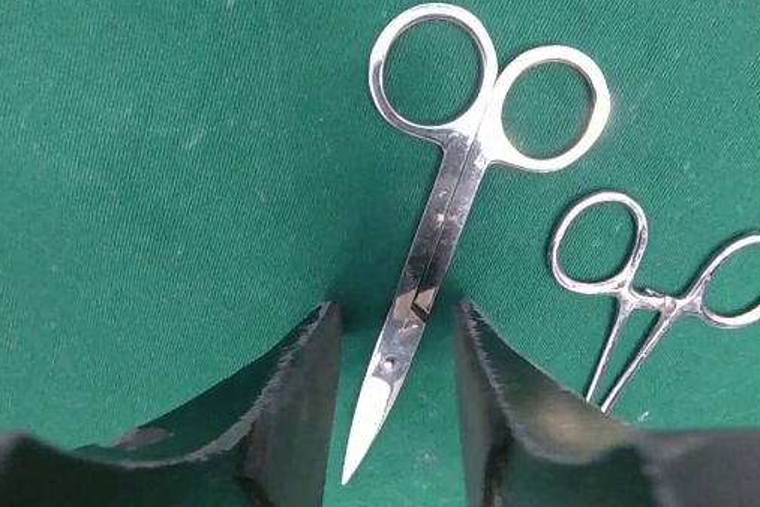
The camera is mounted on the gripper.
**Question:** Which way must you shift to be aligned with the scissors seen at [472, 140]: left or right?
Options: right | left
**Answer:** right

**Question:** aligned with the green cloth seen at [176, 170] within 40 millimeters?
Options: Yes | No
**Answer:** No

